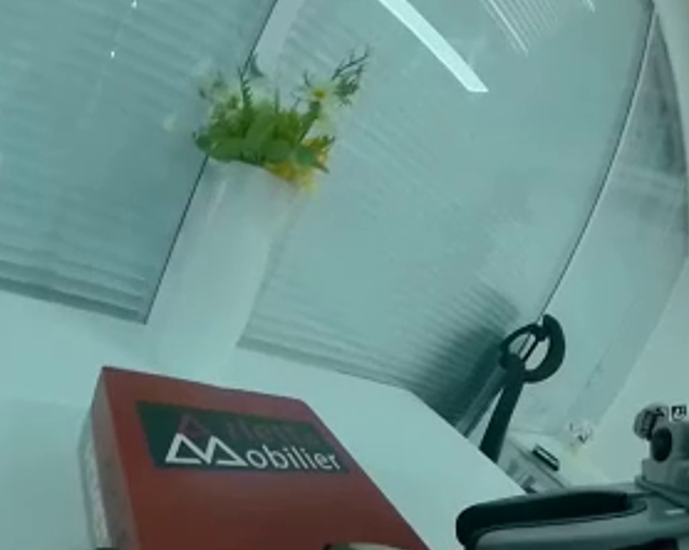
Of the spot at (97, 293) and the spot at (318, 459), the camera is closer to the spot at (318, 459).
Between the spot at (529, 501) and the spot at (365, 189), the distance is 21.4 inches.
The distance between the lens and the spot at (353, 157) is 24.8 inches.
